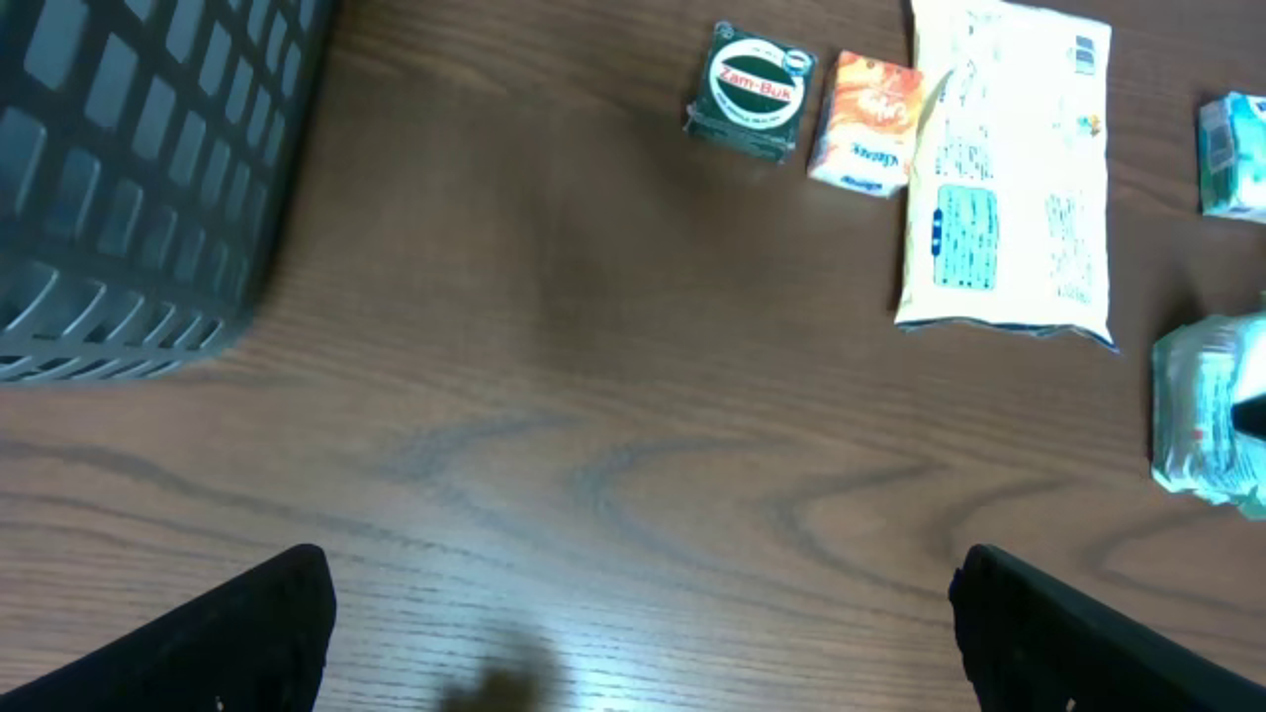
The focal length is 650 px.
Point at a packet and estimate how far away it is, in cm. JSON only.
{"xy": [1009, 175], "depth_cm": 36.3}
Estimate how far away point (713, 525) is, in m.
0.352
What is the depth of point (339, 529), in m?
0.330
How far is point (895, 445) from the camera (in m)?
0.370
